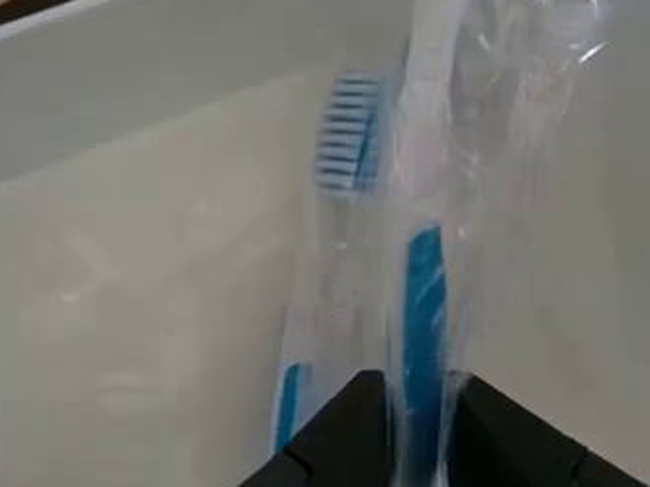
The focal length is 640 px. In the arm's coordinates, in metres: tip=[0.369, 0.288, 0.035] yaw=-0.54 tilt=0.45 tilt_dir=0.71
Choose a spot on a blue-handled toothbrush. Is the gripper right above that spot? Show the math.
Blue-handled toothbrush: at (419, 311)
Spot straight below the gripper: (410, 398)
Offset right in the picture ≈ -0.002 m
Offset up in the picture ≈ 0.014 m
Picture right, in the arm's axes = (cos(yaw), sin(yaw)) = (cos(-0.54), sin(-0.54)) = (0.858, -0.514)
Picture up, in the arm's axes = (-sin(yaw), cos(yaw)) = (0.514, 0.858)
Move = offset right × picture right + offset up × picture up = -0.002 × (0.858, -0.514) + 0.014 × (0.514, 0.858) = (0.005, 0.013) m
Target = tip + move = (0.369, 0.288) + (0.005, 0.013) = (0.374, 0.301) m
Length of the move = √(0.005² + 0.013²) = 0.014 m
Lined up (within 0.02 m)? 0.014 < 0.02, so yes
